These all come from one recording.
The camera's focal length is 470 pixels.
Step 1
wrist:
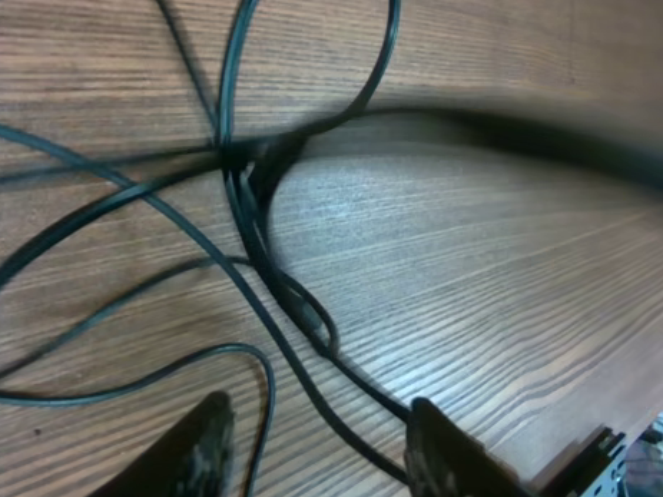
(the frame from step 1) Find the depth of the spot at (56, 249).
The depth is 7 inches.
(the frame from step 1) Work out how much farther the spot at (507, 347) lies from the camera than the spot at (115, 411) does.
Something like 7 inches.
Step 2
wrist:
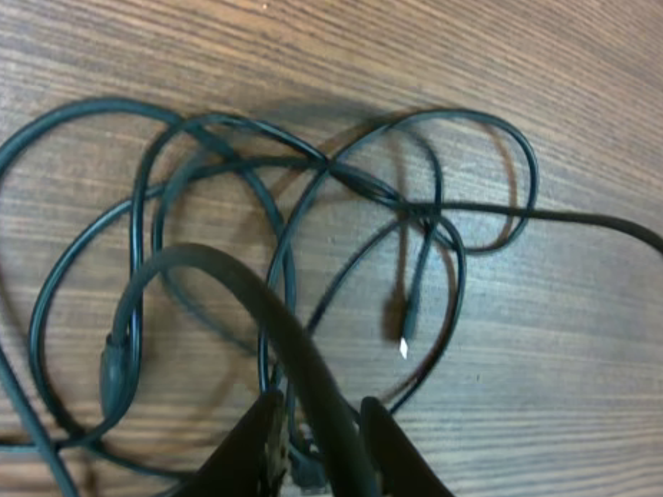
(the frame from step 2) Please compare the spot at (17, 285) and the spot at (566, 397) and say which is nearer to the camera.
the spot at (17, 285)
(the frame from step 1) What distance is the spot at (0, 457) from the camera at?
It's about 6 inches away.
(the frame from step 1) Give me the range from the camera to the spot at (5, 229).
Roughly 6 inches from the viewpoint.
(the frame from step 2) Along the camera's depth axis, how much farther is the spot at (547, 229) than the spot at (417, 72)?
The spot at (547, 229) is farther by 2 inches.
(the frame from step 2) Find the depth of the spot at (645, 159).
The camera is 10 inches from the spot at (645, 159).
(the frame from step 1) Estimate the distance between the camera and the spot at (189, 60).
About 8 inches.
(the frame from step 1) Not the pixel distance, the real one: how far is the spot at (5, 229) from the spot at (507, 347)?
13 inches or so.
